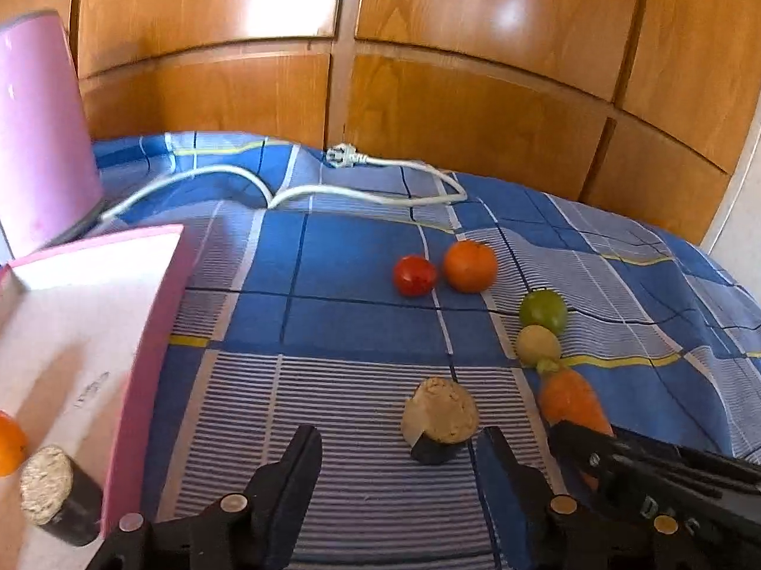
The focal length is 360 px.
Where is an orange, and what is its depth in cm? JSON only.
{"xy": [468, 266], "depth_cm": 24.0}
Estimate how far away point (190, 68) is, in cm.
29.1
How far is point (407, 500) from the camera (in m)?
0.139
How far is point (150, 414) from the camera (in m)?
0.134
